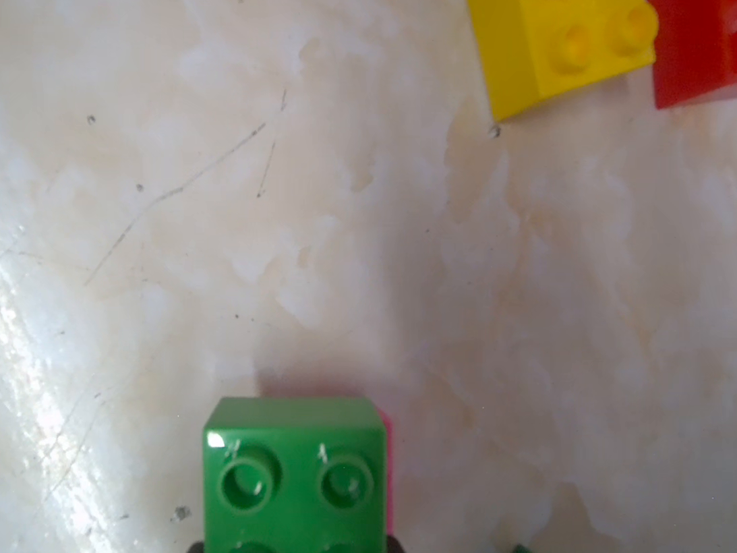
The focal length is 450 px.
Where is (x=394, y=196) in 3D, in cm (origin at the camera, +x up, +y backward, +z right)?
(1.9, -12.3, 0.6)

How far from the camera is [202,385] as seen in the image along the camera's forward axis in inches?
4.18

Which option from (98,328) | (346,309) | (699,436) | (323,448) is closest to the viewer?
(323,448)

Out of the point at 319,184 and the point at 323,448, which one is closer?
the point at 323,448

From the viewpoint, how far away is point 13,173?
0.305ft

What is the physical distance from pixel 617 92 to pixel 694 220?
44mm

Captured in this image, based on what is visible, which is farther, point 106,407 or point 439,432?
point 439,432

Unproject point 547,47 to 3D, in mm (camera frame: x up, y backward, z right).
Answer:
(48, -114, 39)

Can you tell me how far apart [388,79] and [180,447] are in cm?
10.2

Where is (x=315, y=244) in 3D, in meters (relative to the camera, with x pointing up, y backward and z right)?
(0.007, -0.116, -0.014)

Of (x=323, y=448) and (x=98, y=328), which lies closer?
(x=323, y=448)

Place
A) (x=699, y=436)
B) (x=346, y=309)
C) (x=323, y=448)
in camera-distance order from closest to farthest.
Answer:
1. (x=323, y=448)
2. (x=346, y=309)
3. (x=699, y=436)

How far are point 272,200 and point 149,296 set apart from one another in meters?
0.037

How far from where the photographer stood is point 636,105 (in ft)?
0.487

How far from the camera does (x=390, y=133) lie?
0.404ft

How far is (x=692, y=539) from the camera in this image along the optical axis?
0.156 m

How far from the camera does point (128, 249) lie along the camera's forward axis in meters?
0.101

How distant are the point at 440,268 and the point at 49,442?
4.18 inches

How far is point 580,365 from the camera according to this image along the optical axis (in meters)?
0.142

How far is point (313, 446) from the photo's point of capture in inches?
3.06

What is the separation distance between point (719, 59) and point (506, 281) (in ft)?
0.230

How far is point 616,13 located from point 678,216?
0.064m

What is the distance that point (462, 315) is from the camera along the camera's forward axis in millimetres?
130
